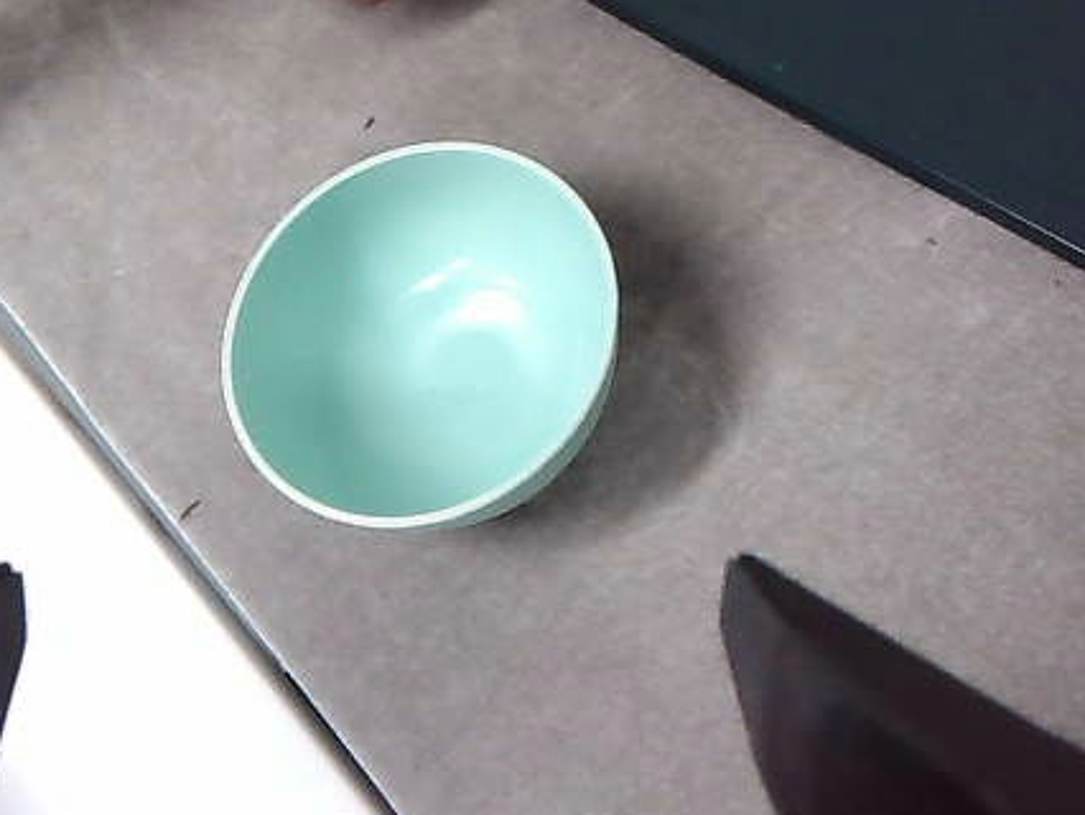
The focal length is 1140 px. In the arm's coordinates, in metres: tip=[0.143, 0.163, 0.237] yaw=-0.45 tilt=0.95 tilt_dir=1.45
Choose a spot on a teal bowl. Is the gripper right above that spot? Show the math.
Teal bowl: at (418, 334)
Where the gripper would land: (709, 813)
Gap right in the image: about -0.072 m
Gap up in the image: about 0.145 m
Image right, in the arm's axes = (cos(yaw), sin(yaw)) = (cos(-0.45), sin(-0.45)) = (0.900, -0.435)
Image up, in the arm's axes = (-sin(yaw), cos(yaw)) = (0.435, 0.900)
Move = gap right * image right + gap up * image up = -0.072 * (0.900, -0.435) + 0.145 * (0.435, 0.900) = (-0.002, 0.162) m
Goal = tip + move = (0.143, 0.163) + (-0.002, 0.162) = (0.141, 0.325) m
Distance to move = sqrt((-0.002)^2 + 0.162^2) = 0.162 m
Lined up (within 0.02 m)? 0.162 >= 0.02, so no
